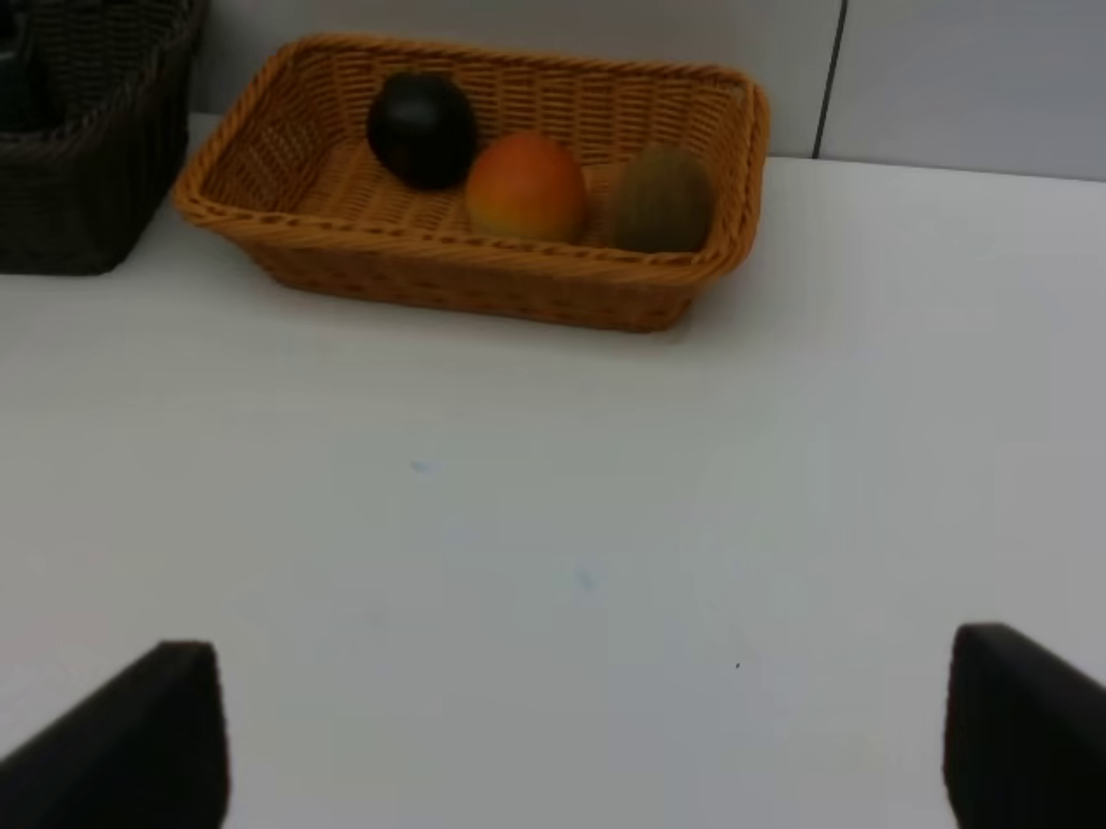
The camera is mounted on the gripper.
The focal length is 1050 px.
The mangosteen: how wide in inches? Roughly 2.5 inches.
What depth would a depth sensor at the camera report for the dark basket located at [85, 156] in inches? Roughly 20.8 inches.
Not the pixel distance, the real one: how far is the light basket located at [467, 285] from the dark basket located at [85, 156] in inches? Roughly 7.8 inches.
